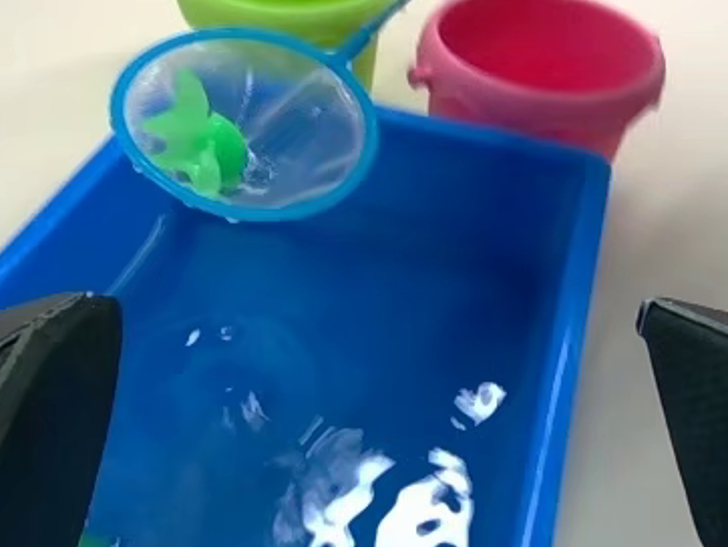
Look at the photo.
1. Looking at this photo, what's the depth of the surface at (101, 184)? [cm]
29.3 centimetres
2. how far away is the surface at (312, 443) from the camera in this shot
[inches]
11.1 inches
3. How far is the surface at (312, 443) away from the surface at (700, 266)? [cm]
21.7 centimetres
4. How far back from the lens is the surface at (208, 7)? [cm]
37.6 centimetres
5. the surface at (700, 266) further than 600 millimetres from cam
no
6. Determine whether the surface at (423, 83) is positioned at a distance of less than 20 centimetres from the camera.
no
